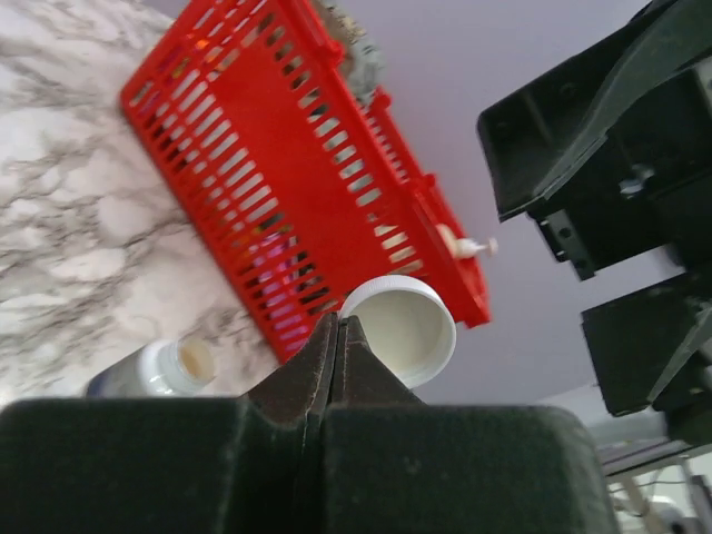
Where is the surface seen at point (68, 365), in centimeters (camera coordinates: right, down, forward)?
(-19.9, 6.4, 29.6)

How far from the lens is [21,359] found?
0.890ft

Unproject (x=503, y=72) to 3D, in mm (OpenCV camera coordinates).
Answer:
(232, -320, 693)

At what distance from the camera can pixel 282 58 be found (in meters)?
0.407

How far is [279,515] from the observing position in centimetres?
5.6

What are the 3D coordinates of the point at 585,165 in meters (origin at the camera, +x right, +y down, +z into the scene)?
(0.107, -0.050, 0.203)

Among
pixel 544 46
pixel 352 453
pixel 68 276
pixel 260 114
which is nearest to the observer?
pixel 352 453

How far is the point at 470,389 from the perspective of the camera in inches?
31.30

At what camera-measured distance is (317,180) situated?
43.1 centimetres

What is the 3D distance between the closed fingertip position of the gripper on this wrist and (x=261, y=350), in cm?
37.3

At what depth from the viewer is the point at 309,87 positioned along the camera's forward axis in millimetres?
405

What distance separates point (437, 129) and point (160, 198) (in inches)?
18.33

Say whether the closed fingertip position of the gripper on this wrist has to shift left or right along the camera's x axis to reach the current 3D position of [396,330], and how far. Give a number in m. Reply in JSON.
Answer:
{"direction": "right", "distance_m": 0.020}

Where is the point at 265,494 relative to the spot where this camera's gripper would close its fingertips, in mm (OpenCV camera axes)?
(-5, 7, -99)

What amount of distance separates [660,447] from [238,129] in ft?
2.137

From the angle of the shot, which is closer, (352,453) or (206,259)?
(352,453)

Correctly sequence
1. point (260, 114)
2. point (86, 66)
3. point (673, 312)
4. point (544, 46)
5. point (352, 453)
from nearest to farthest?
point (352, 453) → point (673, 312) → point (260, 114) → point (86, 66) → point (544, 46)

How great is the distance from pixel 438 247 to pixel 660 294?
22.4 centimetres

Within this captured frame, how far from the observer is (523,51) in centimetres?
68.0

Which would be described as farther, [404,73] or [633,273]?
[404,73]

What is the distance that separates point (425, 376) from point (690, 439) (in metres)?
0.426

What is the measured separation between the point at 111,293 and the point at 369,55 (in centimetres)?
43.3

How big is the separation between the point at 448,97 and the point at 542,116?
587 mm

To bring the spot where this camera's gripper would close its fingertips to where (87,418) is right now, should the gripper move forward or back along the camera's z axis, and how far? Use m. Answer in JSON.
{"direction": "back", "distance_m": 0.115}

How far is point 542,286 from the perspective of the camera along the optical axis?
0.721 metres

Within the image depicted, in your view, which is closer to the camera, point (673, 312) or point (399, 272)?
point (673, 312)

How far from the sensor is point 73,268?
335mm
